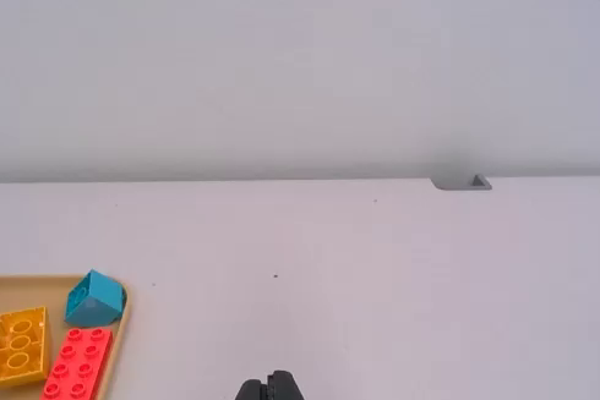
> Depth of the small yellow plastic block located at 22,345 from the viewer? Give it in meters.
Depth: 0.318 meters.
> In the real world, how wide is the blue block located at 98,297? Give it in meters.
About 0.043 meters.
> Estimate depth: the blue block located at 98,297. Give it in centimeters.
It's about 35.0 centimeters away.
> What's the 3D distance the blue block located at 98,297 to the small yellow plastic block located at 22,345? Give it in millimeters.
Estimated: 58 millimeters.
